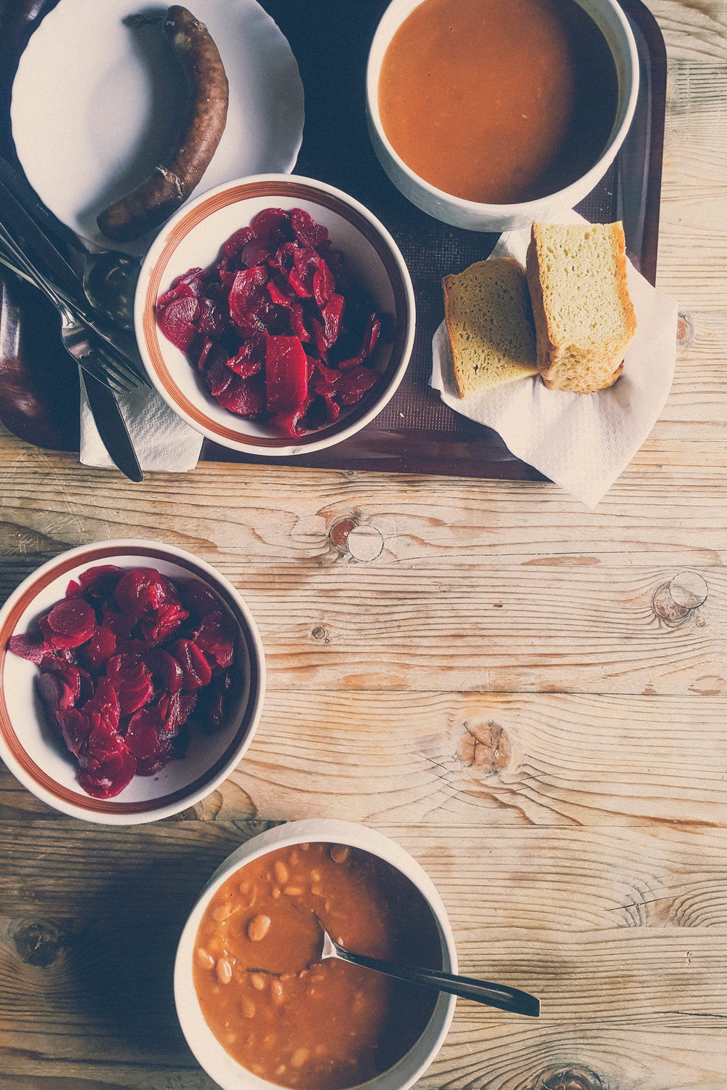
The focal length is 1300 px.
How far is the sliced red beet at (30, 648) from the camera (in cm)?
75.4
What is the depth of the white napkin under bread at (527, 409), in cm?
79.3
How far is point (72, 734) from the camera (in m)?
0.752
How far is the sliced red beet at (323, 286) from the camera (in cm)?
74.7
